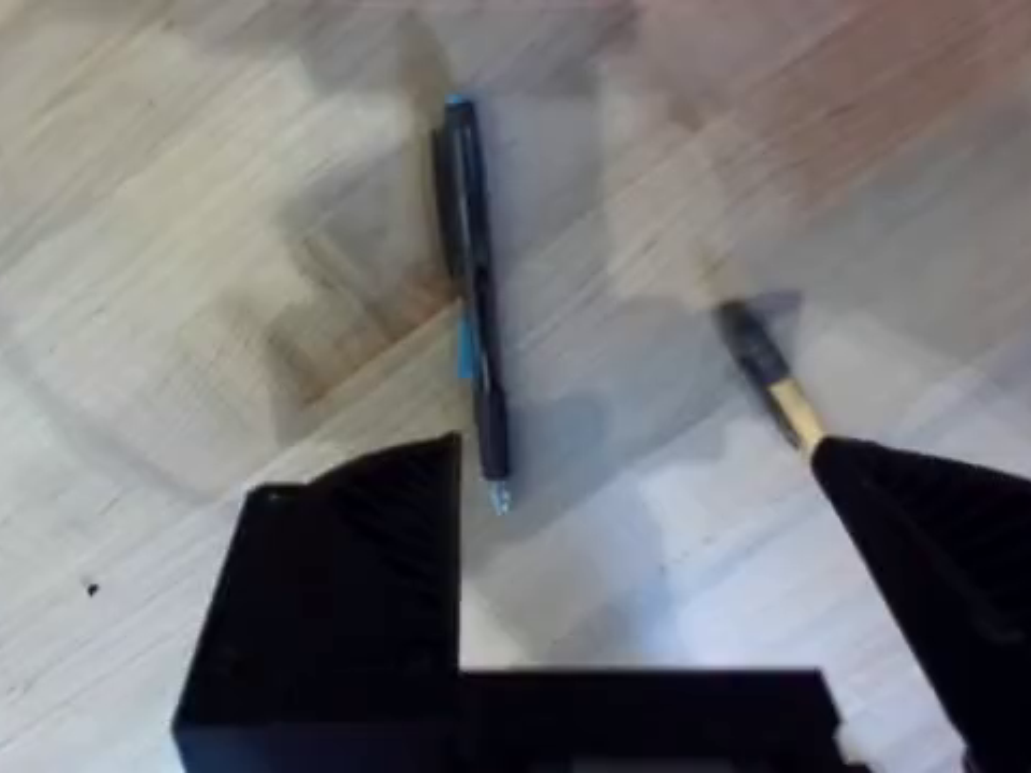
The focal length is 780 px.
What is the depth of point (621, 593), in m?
0.31
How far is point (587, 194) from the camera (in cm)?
26.2
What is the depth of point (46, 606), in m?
0.28
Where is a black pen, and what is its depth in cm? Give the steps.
Location: (471, 290)
Opposite edges: (451, 97), (487, 484)
Size in the image = √((487 - 451)² + (484 - 97)²) = 389 px
Physical size ≈ 13.1 cm
Distance from the camera = focal length · physical size / size in the image = 780 · 13.1 / 389 = 26.3 cm
